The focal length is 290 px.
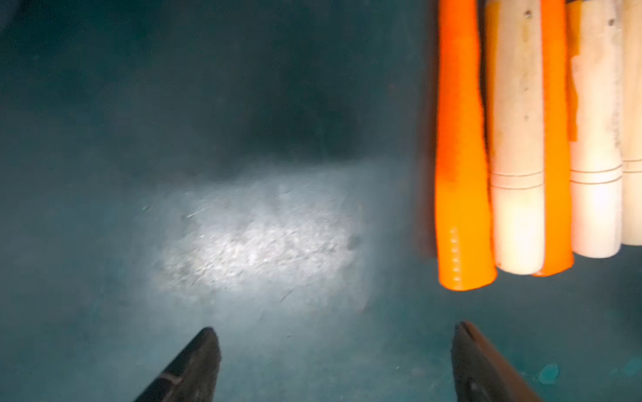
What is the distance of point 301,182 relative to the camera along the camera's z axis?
0.156 metres

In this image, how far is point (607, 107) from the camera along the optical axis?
139 mm

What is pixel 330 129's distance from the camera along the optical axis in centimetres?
14.9

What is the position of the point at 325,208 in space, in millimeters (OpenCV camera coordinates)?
(3, 3, 162)

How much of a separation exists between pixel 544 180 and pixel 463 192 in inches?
1.74

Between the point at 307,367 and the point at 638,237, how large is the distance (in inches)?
8.21

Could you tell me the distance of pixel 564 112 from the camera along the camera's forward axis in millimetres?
146

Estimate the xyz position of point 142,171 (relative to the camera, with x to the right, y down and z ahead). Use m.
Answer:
(-0.086, -0.014, 0.143)

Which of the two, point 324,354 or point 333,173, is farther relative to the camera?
point 324,354

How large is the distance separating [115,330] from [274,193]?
0.114 metres

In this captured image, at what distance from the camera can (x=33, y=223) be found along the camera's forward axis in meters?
0.144

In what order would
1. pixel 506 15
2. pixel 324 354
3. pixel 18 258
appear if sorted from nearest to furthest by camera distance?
pixel 506 15 → pixel 18 258 → pixel 324 354

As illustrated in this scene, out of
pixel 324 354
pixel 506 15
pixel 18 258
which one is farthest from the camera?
pixel 324 354

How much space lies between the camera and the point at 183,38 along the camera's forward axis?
128 millimetres

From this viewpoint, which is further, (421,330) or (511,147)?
(421,330)

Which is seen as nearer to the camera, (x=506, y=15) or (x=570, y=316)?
(x=506, y=15)

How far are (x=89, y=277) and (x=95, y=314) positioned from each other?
0.068 ft

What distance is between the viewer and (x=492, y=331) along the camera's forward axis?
206 millimetres

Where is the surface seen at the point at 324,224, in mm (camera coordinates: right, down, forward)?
(2, 12, 165)

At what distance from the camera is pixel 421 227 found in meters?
0.174

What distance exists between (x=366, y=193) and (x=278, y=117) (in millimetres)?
60

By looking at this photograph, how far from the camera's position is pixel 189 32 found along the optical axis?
12.8cm

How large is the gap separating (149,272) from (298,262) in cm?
7.9
